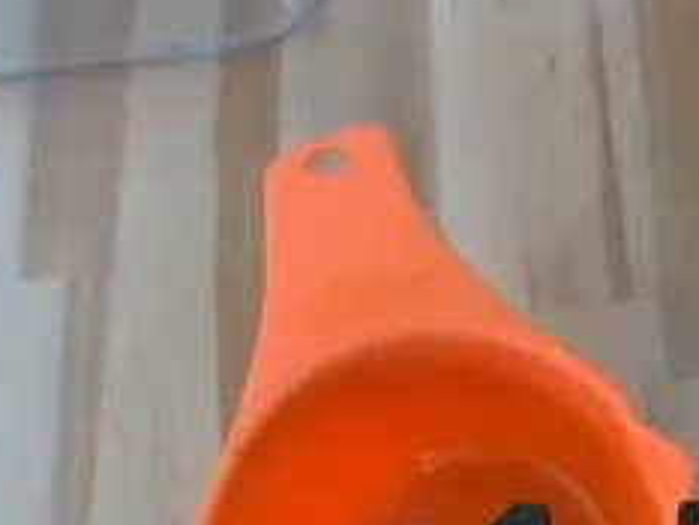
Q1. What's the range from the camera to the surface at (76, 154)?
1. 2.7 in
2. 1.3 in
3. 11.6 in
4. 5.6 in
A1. 3

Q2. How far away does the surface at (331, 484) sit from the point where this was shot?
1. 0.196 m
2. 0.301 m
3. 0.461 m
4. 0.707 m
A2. 1

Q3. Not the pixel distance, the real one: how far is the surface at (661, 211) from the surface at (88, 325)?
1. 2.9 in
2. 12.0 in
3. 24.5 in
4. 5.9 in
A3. 4

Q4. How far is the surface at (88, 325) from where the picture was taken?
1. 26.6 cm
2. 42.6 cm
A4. 1

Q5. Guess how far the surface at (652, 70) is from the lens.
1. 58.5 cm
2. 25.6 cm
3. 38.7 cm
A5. 2

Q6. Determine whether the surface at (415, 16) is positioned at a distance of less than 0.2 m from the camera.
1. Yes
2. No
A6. 2

